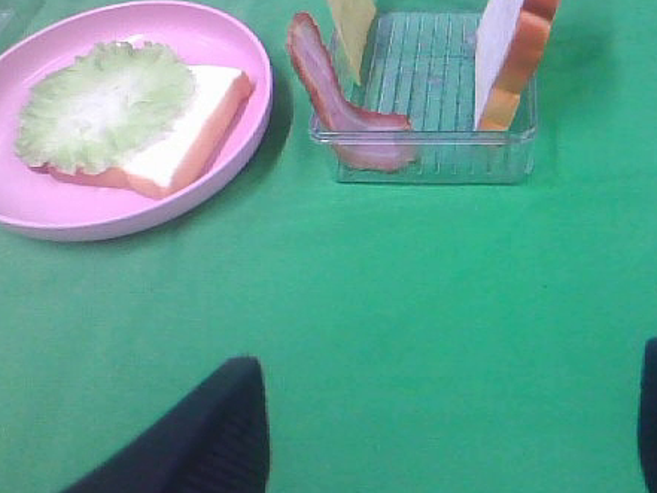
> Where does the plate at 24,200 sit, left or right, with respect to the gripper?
Left
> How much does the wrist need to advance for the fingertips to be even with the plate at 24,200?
344 millimetres
